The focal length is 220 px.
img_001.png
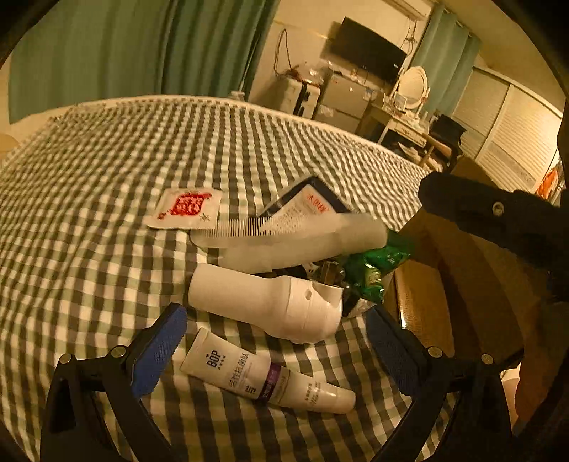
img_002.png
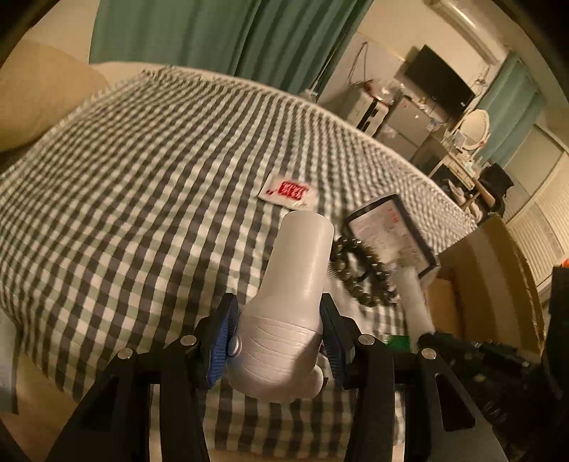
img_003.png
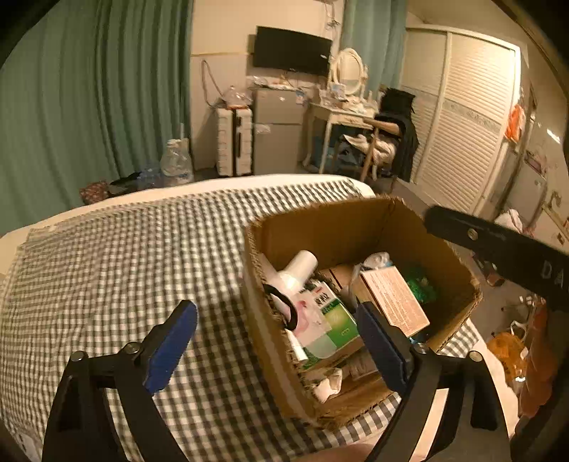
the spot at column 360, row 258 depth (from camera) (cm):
39
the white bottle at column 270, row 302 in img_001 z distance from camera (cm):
13
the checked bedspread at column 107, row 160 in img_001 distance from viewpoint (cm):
21
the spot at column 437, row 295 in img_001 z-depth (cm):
17
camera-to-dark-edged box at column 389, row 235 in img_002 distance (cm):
25
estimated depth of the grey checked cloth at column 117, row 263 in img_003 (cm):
36
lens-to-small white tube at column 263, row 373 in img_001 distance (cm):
12
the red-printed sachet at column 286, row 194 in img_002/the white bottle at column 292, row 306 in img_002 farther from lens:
red-printed sachet
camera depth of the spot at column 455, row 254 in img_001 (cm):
17
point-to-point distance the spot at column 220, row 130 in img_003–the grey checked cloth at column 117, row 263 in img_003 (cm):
142
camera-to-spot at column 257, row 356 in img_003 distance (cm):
27
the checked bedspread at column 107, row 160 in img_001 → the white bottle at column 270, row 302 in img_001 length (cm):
27
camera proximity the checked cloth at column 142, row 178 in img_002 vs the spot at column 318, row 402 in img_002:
spot at column 318, row 402 in img_002
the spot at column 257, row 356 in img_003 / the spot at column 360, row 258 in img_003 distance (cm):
25
